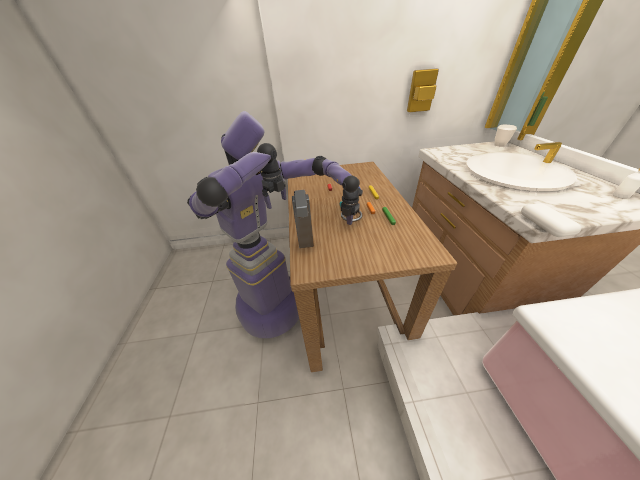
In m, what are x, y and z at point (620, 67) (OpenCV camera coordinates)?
(2.210, -1.269, 1.661)

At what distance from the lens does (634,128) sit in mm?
1900

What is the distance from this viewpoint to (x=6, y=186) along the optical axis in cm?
101.1

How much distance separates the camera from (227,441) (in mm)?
1065

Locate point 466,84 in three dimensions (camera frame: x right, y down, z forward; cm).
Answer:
(101.5, -107.7, 156.4)

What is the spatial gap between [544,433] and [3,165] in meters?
2.411

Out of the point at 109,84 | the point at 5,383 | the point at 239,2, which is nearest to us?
the point at 5,383

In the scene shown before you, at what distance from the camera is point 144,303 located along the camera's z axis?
170.9 cm

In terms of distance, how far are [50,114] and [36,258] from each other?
0.794m

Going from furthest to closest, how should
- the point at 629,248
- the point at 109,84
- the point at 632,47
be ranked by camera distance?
the point at 632,47
the point at 109,84
the point at 629,248

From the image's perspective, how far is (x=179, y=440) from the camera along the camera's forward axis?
1.078 meters

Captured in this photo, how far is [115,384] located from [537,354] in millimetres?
2017

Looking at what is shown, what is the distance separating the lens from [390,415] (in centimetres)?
110.5

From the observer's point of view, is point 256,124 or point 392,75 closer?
point 256,124

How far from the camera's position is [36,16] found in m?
1.171

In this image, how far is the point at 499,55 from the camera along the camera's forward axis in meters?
1.481

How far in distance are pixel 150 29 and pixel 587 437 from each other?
8.201 ft

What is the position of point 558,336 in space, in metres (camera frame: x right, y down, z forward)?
(0.746, 0.302, 0.706)

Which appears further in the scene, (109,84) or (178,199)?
(178,199)

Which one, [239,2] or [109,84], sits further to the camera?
[109,84]

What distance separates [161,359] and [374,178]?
5.581ft

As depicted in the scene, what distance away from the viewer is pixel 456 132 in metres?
1.767

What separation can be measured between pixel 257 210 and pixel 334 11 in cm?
121.8
